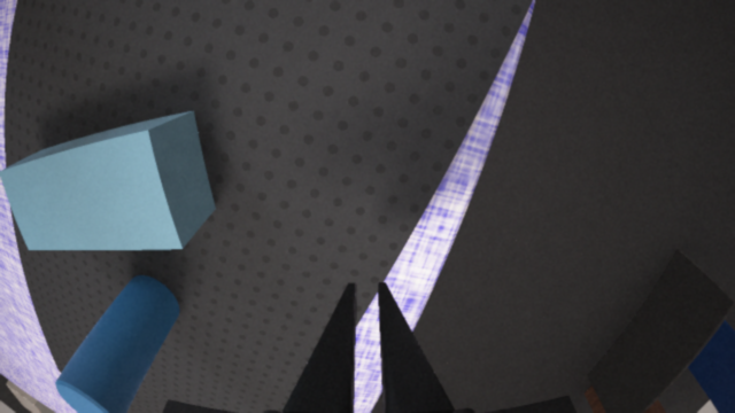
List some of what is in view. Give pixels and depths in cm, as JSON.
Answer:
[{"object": "block", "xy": [114, 189], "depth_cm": 9.1}, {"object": "cylinder", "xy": [120, 349], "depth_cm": 10.4}]

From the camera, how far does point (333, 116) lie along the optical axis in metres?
0.114

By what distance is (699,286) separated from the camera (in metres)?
0.747

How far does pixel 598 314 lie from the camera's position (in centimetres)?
100.7

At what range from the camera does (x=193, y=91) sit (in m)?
0.108

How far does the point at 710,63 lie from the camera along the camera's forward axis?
1.963 ft

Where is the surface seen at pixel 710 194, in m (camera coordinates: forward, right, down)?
(0.796, 1.294, -0.045)

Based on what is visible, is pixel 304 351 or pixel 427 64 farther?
pixel 304 351

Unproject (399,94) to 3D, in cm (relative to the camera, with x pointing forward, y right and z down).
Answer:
(11.1, 1.1, -3.8)

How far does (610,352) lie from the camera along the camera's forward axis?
43.15 inches

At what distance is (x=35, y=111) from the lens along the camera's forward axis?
105 millimetres

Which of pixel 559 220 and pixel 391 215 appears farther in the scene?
pixel 559 220

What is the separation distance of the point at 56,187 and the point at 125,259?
62 mm

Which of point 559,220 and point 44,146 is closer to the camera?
point 44,146

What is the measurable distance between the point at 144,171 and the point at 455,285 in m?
0.915

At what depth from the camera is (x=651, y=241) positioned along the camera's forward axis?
2.863ft

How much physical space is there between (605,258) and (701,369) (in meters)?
1.439

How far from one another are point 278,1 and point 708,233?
163.6 cm
